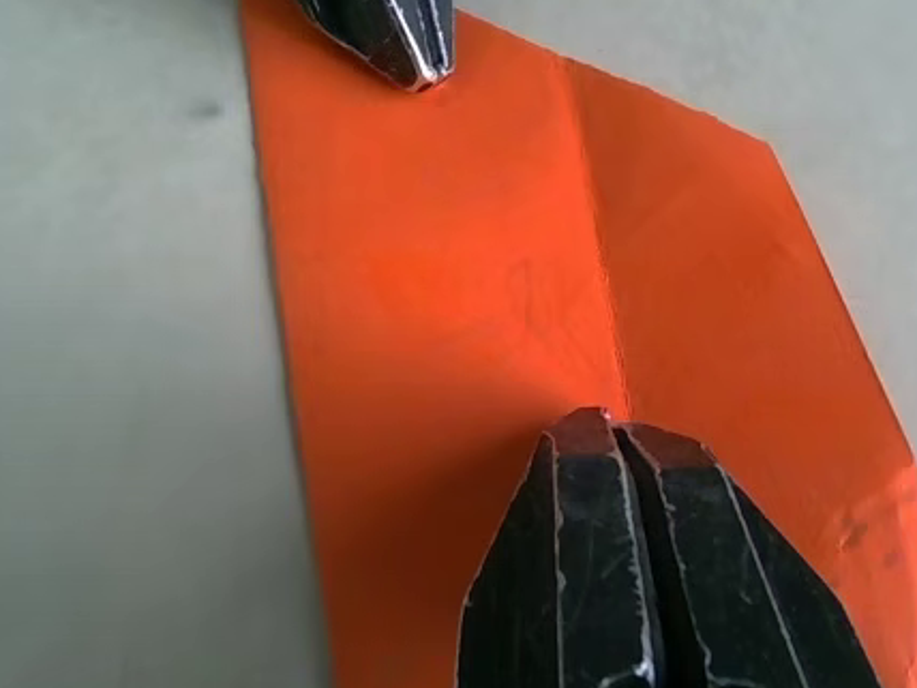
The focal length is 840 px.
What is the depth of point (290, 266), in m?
0.116
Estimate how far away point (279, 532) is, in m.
0.100
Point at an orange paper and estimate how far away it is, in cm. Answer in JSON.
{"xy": [513, 245], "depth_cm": 11.9}
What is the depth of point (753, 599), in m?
0.065
